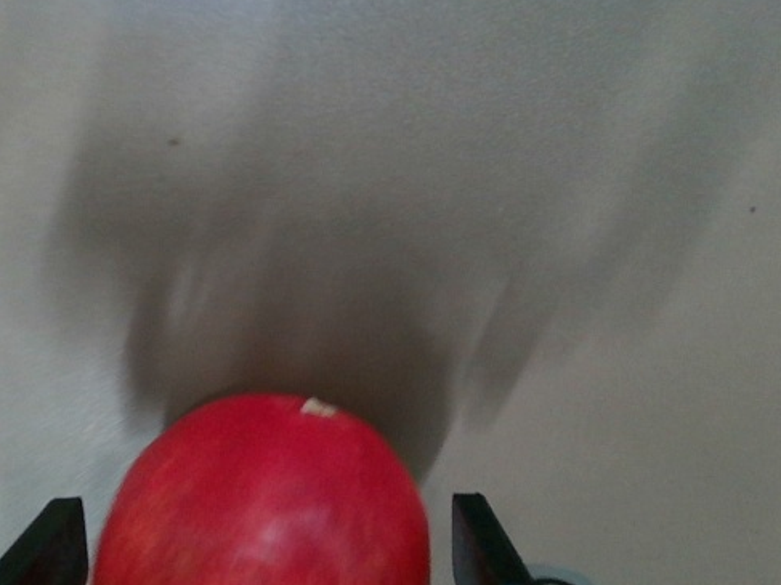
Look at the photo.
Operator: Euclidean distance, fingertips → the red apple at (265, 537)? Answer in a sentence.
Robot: The distance separating the red apple at (265, 537) from the fingertips is 0.055 meters.
